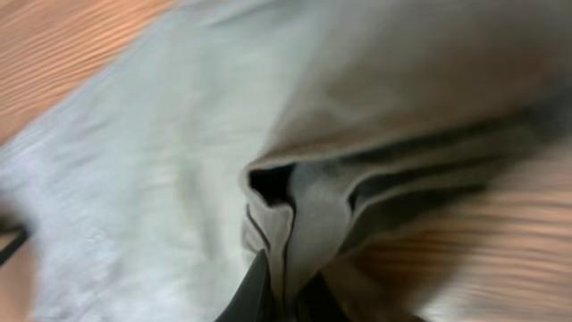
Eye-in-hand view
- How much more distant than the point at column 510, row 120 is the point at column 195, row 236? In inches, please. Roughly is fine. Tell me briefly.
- Close to 4 inches.
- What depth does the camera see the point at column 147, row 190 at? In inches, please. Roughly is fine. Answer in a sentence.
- I'd estimate 10 inches.
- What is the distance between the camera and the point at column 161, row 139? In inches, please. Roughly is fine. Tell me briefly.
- Looks like 9 inches.
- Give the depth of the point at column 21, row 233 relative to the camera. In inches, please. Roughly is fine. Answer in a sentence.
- It's roughly 13 inches from the lens.
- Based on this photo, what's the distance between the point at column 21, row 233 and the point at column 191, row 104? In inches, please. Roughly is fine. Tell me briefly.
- ~11 inches
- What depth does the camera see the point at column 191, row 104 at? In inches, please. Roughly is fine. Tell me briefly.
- Approximately 8 inches.
